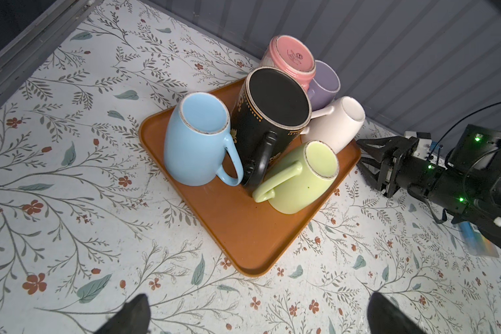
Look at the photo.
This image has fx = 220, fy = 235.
Of the two objects the orange tray at (x=252, y=231) and the light blue mug at (x=199, y=139), which is at the smaller distance from the gripper's fingertips?
Answer: light blue mug
Which is positioned farther from the gripper's fingertips, the yellow-green mug at (x=303, y=175) or the pink mug at (x=287, y=54)?
Answer: pink mug
If the gripper wants to line up with the black mug at (x=272, y=108), which way should it move laterally?
Answer: right
To get the orange tray at (x=252, y=231) to the black mug at (x=272, y=108), which way does it have to go in the frame: down or up?
Answer: up
i'm wondering: would 7 inches forward leave the fingertips short of the black mug at (x=272, y=108)? (Y/N)
Answer: Y
